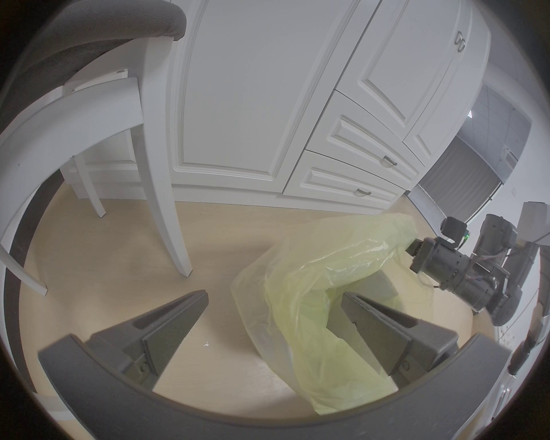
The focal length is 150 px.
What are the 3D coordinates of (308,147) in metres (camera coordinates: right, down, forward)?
(0.097, -0.214, 0.400)

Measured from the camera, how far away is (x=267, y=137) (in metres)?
0.355

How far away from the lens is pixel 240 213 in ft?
1.711

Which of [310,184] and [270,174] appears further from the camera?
[310,184]

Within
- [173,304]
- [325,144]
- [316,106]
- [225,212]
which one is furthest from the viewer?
[225,212]

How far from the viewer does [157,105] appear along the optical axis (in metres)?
0.083

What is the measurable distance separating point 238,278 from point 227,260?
59 millimetres

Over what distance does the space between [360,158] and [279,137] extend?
0.316 metres

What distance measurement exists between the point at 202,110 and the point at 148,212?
351mm

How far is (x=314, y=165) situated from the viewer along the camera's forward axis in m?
0.458

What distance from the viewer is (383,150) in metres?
0.453

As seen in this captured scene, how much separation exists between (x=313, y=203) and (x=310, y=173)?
6.95 inches

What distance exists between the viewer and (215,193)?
1.540ft

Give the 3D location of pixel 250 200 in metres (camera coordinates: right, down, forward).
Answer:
(-0.089, -0.075, 0.537)

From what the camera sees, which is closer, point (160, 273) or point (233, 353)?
point (233, 353)

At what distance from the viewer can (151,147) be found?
0.103 meters

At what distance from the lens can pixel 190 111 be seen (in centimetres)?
25.3

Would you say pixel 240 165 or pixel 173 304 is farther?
pixel 240 165

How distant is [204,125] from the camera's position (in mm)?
289

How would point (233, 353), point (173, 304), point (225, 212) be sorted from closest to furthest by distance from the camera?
point (173, 304), point (233, 353), point (225, 212)

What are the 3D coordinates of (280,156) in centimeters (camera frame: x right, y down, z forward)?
(1.8, -18.5, 41.1)

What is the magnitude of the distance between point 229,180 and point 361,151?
0.453m

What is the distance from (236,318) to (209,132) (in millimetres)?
448
